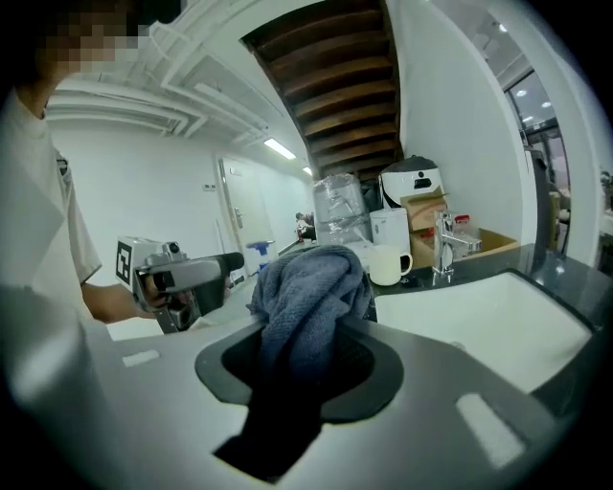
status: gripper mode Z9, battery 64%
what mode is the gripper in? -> mode Z9
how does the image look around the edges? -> dark and warped, like a fisheye lens
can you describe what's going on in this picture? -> it's a wide fisheye view of an indoor counter area with a sink and tap, and a gripper is in the foreground. a person in a light top stands on the left with a handheld device. behind the counter there are white walls, exposed pipes and the underside of a wooden staircase.
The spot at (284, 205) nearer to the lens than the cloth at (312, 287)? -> no
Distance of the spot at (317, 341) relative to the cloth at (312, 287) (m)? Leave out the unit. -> 0.03
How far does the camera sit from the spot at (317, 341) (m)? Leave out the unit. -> 0.07
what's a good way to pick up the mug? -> grab it by the handle on its right side and keep it upright so nothing spills.
